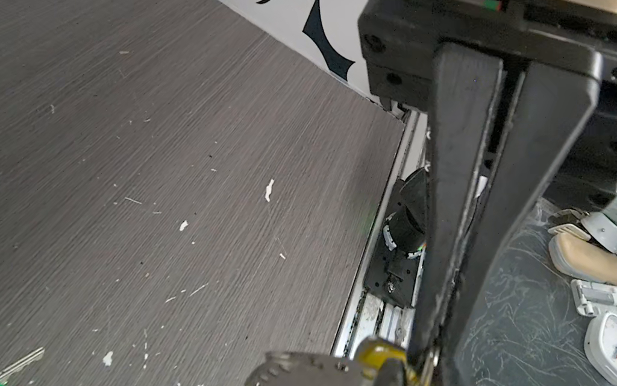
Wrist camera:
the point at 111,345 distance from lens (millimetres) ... 441
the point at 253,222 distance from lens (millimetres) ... 549
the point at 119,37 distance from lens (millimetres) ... 631
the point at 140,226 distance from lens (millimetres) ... 504
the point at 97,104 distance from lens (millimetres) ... 565
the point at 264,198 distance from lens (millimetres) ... 571
